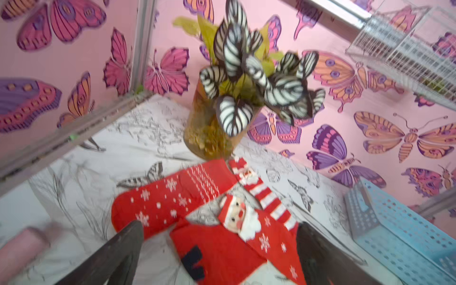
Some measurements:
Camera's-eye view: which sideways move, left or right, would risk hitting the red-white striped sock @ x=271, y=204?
right

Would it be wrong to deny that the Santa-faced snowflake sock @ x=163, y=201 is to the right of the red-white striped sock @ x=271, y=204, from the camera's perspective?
no

